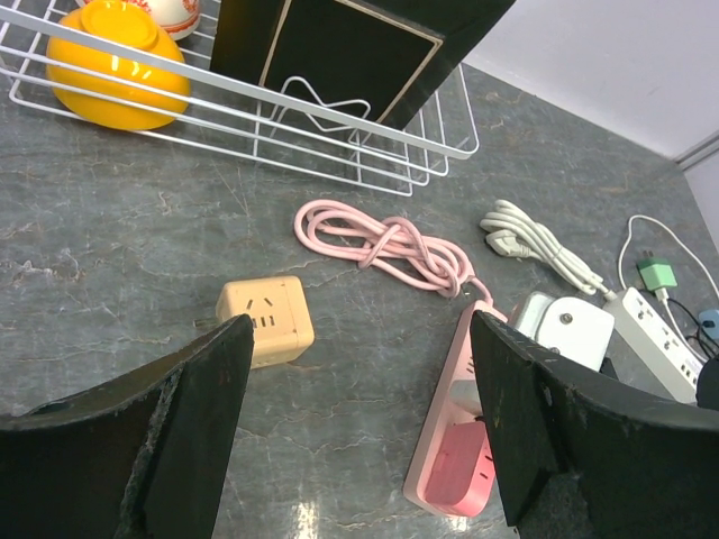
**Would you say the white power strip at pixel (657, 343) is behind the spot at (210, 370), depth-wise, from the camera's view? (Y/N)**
Y

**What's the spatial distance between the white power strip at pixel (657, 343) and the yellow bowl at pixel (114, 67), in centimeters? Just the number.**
64.5

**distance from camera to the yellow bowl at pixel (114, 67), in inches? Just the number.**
13.2

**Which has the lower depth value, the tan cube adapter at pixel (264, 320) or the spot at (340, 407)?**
tan cube adapter at pixel (264, 320)

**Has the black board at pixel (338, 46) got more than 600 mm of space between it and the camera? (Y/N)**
N

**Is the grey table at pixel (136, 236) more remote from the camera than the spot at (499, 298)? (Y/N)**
N

